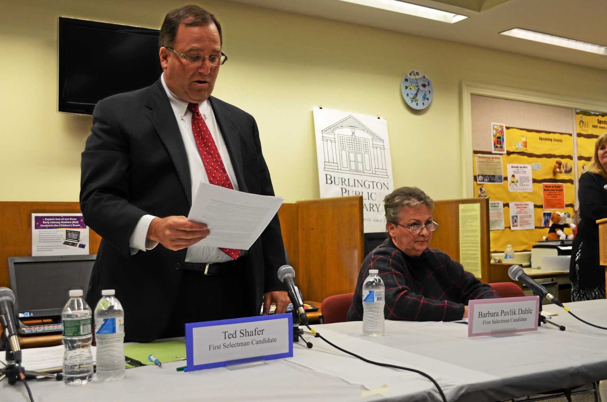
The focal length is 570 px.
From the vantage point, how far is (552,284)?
16.1ft

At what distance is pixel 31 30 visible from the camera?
3398 millimetres

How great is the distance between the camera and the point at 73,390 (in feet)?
3.63

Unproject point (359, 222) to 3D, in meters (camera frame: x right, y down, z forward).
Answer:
(0.34, 0.13, 3.41)

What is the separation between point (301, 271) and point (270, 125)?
1089 mm

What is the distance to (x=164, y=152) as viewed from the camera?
1530 millimetres

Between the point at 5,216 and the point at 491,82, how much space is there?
4256mm

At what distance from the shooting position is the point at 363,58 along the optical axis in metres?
4.65

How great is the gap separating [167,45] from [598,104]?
5813 millimetres

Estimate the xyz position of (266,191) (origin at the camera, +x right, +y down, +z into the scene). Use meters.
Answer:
(-0.12, -0.03, 1.82)

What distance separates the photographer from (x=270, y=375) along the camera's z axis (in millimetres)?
1214

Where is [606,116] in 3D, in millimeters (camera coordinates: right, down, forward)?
(3309, -926, 6261)

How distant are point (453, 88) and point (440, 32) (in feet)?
1.74

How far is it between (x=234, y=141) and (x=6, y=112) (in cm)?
227

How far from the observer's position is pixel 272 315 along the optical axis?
1357 mm

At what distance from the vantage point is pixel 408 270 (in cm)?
227

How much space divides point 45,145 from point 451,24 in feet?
10.5

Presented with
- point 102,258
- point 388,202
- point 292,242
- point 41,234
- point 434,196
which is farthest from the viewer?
point 434,196

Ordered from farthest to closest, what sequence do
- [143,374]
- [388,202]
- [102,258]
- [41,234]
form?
[41,234], [388,202], [102,258], [143,374]

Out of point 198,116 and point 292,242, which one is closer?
point 198,116

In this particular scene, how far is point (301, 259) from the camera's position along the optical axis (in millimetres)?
3997

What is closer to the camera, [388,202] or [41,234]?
[388,202]

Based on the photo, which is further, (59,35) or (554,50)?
(554,50)
